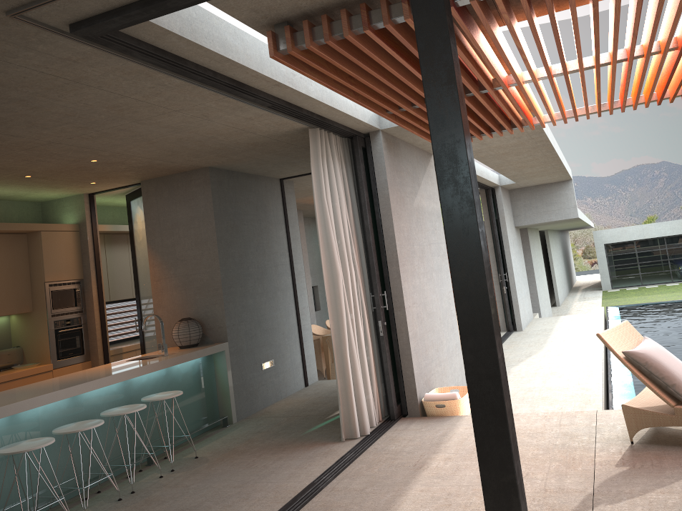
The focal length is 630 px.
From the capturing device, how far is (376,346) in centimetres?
663

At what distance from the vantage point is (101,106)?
456 cm

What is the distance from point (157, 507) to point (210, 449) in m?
1.44

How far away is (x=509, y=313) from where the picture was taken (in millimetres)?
14090

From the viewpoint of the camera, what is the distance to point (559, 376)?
8893 mm

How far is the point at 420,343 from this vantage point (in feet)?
22.5

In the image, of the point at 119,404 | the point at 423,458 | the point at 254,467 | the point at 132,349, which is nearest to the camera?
the point at 423,458

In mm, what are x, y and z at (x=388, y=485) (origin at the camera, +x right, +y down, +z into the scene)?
(339, 1642, 4665)

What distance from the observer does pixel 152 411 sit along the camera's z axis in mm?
6326

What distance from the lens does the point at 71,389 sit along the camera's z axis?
524cm

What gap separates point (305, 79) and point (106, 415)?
3.19 meters

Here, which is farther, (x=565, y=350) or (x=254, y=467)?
(x=565, y=350)

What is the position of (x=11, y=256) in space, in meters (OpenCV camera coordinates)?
(-3.86, 0.00, 7.48)

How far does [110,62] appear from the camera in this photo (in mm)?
3707

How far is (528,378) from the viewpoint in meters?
9.09

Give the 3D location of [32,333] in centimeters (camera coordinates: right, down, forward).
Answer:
(-368, 92, 770)

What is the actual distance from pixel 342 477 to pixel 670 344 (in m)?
7.47

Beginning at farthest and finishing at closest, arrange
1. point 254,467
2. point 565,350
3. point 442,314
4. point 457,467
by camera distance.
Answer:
point 565,350, point 442,314, point 254,467, point 457,467

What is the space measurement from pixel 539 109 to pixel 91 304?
5859 millimetres

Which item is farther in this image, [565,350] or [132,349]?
[565,350]

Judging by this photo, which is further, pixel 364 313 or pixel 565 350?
pixel 565 350

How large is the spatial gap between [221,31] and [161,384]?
3909 millimetres

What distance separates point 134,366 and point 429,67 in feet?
15.6
